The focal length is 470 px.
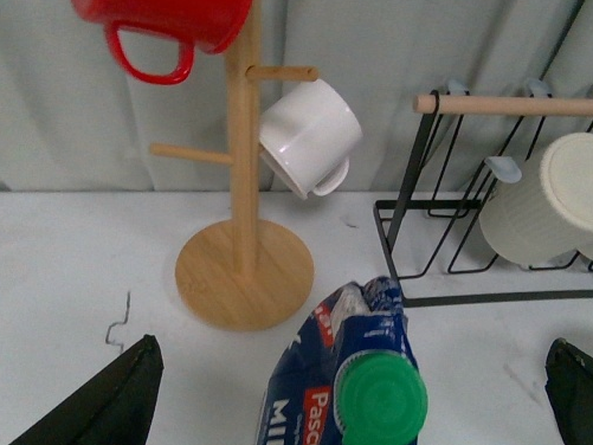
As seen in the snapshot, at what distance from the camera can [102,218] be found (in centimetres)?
47.6

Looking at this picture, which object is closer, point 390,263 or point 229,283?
point 229,283

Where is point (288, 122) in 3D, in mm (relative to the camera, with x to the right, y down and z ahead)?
(-6, -70, 338)

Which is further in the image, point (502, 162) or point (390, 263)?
point (390, 263)

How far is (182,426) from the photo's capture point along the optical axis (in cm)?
34.1

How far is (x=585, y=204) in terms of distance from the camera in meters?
0.314

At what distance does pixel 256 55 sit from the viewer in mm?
278

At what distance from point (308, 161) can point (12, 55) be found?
23.4cm

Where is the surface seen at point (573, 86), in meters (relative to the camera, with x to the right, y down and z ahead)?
(0.246, -0.120, 0.418)

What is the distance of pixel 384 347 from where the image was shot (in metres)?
0.157

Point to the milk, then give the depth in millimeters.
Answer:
(332, 426), 155 millimeters

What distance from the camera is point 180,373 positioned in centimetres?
36.9

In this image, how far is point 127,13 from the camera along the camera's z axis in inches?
8.43

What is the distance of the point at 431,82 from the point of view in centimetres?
41.0

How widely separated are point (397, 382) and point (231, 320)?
0.257 metres

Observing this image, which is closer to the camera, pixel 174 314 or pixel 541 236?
pixel 541 236

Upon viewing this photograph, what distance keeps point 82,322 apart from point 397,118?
32.7 centimetres

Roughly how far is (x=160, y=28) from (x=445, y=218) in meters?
0.368
